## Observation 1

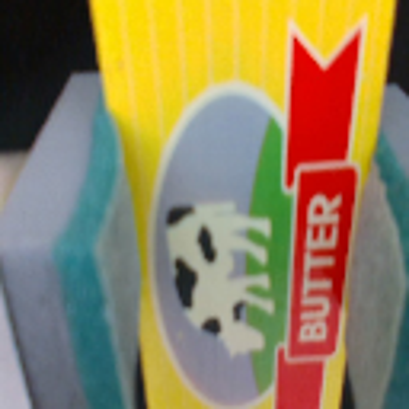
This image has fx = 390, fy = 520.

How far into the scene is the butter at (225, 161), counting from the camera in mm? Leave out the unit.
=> 76
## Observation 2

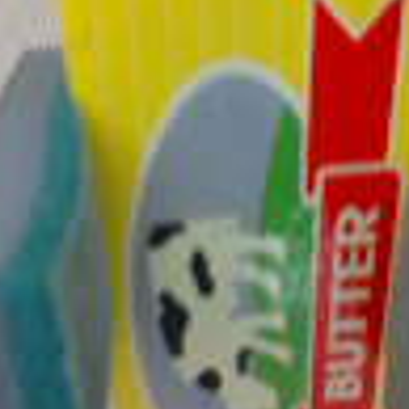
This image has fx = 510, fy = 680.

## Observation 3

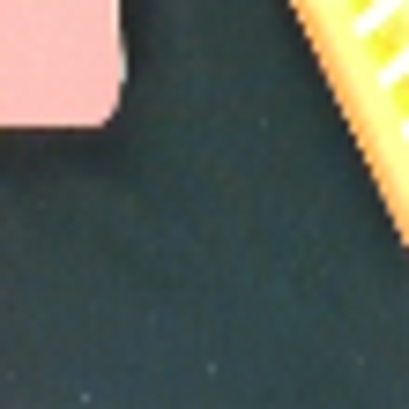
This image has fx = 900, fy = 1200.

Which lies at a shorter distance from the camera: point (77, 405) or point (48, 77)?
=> point (48, 77)
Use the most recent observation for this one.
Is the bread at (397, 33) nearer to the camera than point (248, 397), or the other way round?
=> bread at (397, 33)
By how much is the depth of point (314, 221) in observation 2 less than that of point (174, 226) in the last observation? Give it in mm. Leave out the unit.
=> 250
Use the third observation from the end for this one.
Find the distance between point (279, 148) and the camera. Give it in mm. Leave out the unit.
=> 75
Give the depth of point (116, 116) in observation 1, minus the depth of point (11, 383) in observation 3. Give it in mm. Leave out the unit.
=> -260
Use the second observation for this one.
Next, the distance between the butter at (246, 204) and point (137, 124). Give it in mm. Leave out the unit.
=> 16
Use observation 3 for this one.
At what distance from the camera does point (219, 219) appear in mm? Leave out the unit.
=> 316
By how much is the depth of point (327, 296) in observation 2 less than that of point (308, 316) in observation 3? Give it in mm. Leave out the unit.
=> 253
